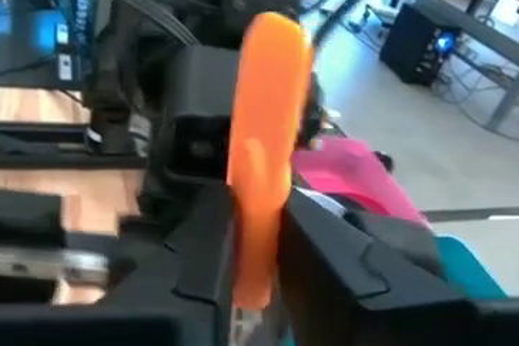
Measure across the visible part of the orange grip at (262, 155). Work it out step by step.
Real size ≈ 6.2 cm
Endpoints: (242, 308), (282, 17)
Size in pixels = √((282 − 242)² + (308 − 17)²) = 294 px
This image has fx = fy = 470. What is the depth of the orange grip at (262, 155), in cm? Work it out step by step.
Depth = focal length × real size ÷ size in pixels = 470 × 6.2 ÷ 294 = 9.9 cm
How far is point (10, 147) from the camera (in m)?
0.546
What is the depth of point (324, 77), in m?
3.123
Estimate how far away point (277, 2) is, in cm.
21.3
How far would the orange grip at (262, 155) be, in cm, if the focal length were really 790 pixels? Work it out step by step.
Depth = focal length × real size ÷ size in pixels = 790 × 6.2 ÷ 294 = 16.7 cm
